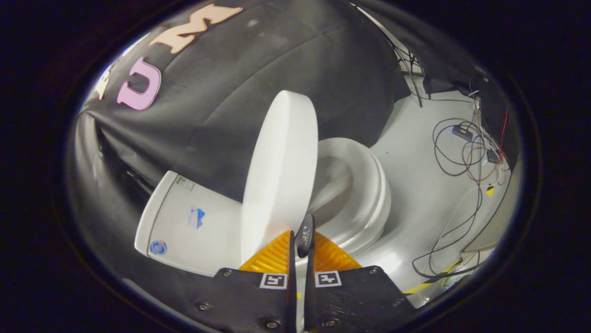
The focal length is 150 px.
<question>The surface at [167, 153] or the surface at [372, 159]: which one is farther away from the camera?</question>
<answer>The surface at [167, 153].</answer>
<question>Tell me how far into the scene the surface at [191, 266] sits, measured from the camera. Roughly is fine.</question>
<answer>~9 in.</answer>
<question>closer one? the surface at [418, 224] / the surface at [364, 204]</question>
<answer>The surface at [364, 204].</answer>
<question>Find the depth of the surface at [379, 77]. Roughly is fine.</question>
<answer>~22 in.</answer>
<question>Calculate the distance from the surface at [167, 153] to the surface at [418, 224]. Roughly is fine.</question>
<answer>~46 in.</answer>
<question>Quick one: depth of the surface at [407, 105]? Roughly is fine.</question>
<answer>~30 in.</answer>
